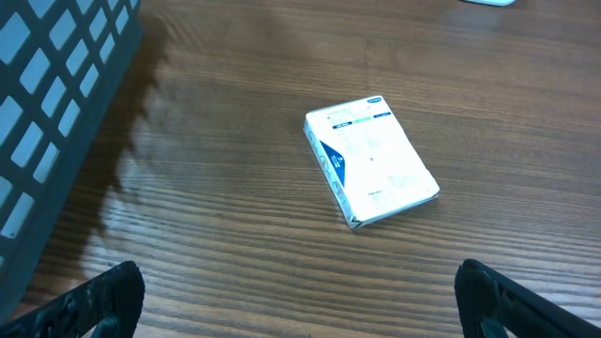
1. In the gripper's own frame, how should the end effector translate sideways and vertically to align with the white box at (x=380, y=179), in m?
0.065 m right, 0.045 m down
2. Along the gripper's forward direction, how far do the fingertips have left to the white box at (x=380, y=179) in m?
0.150 m
